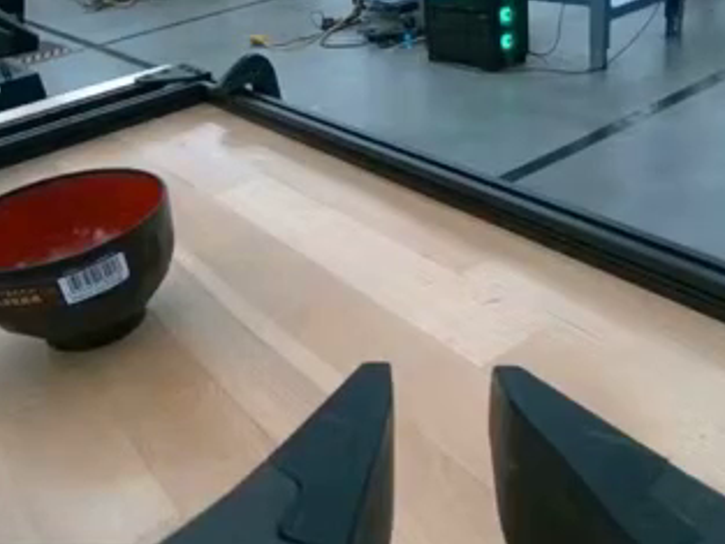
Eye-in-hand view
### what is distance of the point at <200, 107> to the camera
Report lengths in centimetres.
about 74.7 centimetres

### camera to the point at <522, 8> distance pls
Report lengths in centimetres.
about 364.1 centimetres

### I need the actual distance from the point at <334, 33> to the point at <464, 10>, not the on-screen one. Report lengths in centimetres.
about 91.5 centimetres

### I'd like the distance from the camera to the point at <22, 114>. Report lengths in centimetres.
about 75.8 centimetres

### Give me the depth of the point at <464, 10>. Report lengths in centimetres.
about 373.3 centimetres

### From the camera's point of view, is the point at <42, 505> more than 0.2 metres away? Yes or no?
yes

